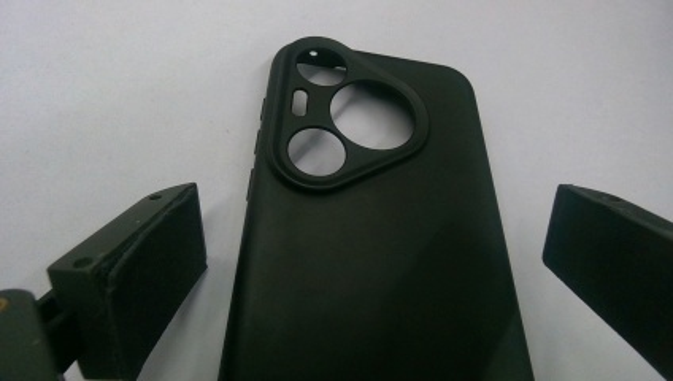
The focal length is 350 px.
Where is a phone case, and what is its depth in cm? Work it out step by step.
Pixel: (373, 238)
Edges: (246, 208), (497, 208)
Size in pixels = 497 - 246 = 251 px
Actual size ≈ 7.6 cm
Depth = focal length × actual size / size in pixels = 350 × 7.6 / 251 = 10.6 cm
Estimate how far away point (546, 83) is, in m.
0.159
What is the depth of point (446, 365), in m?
0.084
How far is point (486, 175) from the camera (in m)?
0.113
